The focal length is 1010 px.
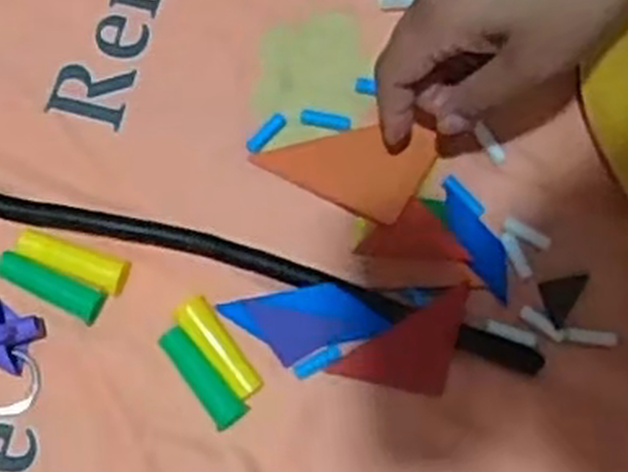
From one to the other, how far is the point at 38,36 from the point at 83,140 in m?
0.066

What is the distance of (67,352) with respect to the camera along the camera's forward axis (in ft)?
1.673

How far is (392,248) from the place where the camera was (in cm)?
53.3

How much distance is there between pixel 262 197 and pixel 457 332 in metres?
0.124

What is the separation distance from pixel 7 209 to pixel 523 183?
10.86 inches

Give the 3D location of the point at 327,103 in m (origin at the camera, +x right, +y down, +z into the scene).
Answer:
(0.007, -0.073, 0.559)

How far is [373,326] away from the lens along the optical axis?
526 millimetres

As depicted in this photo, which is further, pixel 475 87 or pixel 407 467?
pixel 407 467

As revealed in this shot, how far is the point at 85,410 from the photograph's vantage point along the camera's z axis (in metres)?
0.503

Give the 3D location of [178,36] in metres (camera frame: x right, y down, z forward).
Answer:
(-0.075, -0.110, 0.556)

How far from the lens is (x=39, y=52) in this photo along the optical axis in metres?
0.546

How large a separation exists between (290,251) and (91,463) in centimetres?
14.8

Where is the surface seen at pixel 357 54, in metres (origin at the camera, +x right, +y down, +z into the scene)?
(0.023, -0.101, 0.569)

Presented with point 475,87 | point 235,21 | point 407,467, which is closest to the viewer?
point 475,87

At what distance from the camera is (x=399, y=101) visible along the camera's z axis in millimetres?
489

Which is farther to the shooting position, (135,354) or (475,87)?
(135,354)

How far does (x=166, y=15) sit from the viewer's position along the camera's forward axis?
1.825 ft

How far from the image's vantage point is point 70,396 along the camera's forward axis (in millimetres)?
505

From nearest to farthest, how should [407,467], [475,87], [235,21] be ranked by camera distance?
1. [475,87]
2. [407,467]
3. [235,21]

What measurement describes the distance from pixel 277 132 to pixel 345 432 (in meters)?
0.163

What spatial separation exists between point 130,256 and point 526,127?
224 millimetres

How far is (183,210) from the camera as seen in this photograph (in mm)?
528

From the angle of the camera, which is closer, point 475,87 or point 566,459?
point 475,87
